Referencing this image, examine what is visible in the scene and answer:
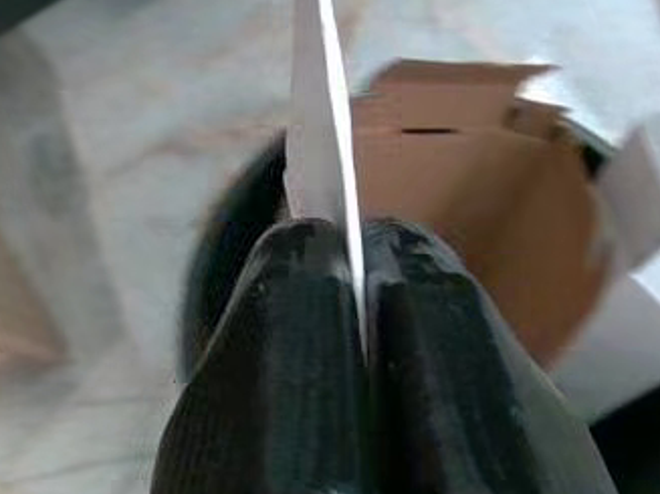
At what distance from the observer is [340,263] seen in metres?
0.078

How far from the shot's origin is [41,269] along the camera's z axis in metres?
0.762

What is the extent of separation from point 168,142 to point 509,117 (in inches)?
16.65

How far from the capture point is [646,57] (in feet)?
2.646

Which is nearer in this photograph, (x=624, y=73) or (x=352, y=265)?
(x=352, y=265)

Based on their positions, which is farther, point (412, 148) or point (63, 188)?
point (63, 188)

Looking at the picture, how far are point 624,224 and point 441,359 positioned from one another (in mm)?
397

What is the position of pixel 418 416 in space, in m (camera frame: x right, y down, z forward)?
(0.007, 0.013, 0.062)

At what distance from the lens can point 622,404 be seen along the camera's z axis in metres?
0.482

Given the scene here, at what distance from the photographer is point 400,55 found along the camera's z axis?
807mm

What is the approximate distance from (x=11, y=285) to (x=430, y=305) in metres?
0.688

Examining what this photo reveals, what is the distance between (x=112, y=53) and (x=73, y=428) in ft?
1.217

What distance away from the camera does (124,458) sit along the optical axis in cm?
71.3

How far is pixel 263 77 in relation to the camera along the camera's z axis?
802 mm

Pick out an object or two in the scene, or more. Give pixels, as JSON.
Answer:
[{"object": "thin white sheet", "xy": [319, 67]}]

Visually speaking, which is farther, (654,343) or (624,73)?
(624,73)

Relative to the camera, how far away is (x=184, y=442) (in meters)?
0.065

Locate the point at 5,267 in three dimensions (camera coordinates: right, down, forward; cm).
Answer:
(-29.0, 1.7, 71.0)
